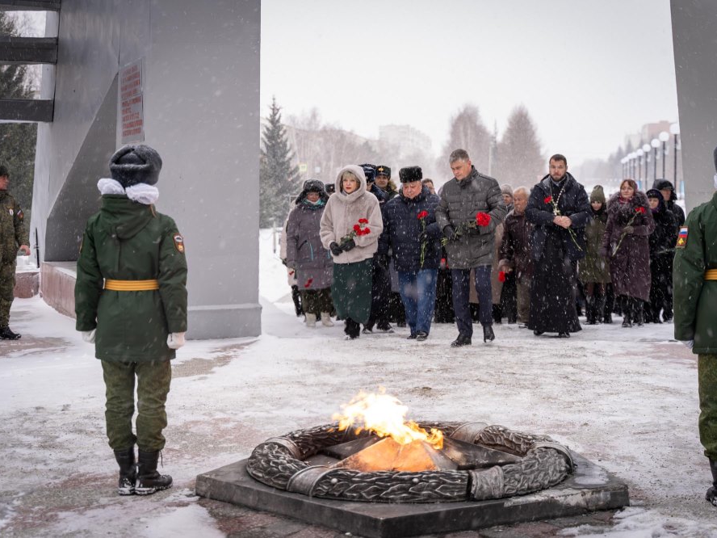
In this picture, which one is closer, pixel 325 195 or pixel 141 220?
pixel 141 220

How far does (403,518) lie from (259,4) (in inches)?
316

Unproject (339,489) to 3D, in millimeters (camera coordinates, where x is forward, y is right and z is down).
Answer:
(4233, -86, 1000)

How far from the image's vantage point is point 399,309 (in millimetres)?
12188

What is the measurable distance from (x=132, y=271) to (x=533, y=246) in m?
6.76

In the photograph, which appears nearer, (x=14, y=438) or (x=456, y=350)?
(x=14, y=438)

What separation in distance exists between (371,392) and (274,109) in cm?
5108

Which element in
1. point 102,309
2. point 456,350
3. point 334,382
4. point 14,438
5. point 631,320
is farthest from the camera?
point 631,320

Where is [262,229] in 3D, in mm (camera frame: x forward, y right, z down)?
(51072, -5220, -2182)

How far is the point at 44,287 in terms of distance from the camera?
1579cm

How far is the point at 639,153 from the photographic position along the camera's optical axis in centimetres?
5878

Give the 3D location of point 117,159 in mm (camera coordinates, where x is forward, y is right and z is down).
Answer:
(4887, -1255, -570)

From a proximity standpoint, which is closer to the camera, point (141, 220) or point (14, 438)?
point (141, 220)

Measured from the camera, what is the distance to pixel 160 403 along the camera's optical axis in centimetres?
484

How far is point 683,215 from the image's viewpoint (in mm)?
12345

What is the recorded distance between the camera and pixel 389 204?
1097cm

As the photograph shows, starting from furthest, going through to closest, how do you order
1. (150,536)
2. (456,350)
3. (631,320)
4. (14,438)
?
(631,320) > (456,350) > (14,438) > (150,536)

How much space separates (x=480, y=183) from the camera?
992 cm

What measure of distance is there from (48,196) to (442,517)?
13.4 meters

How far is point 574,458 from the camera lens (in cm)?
484

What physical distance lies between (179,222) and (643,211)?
5.70 metres

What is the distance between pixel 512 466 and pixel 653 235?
851cm

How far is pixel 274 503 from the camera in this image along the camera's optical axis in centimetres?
433
